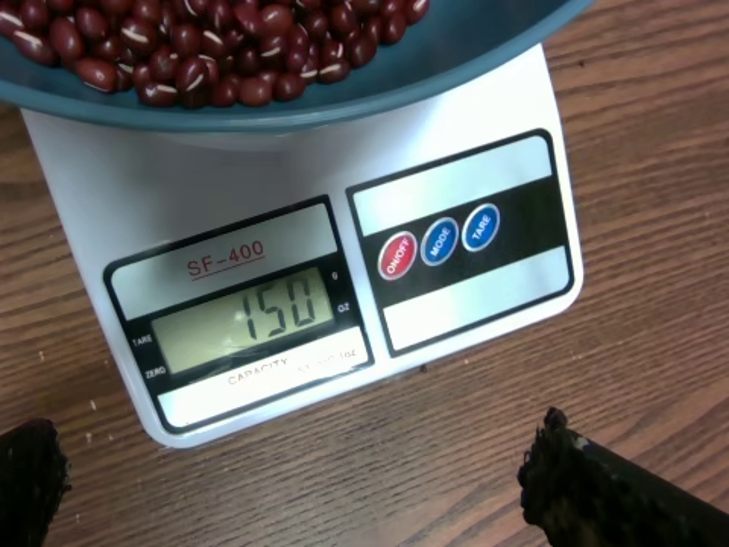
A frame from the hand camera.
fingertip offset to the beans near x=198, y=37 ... 0.8 inches to the left, 2.8 inches up, 1.6 inches forward
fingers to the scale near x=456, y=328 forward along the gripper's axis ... 2.6 inches
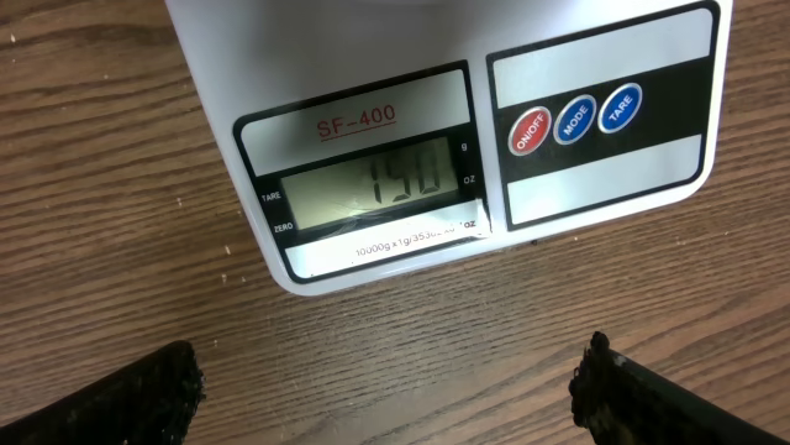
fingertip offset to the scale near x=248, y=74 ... 1.5 inches to the left, 2.4 inches up, 1.7 inches forward
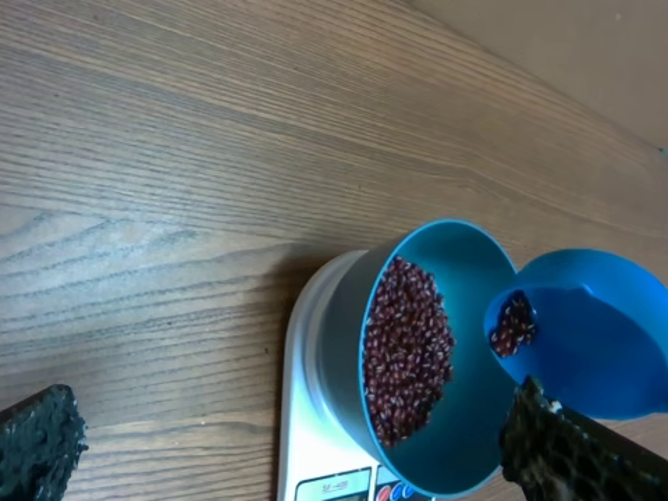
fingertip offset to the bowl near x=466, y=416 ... 4.8 inches to the right, 7.2 inches down, 6.9 inches forward
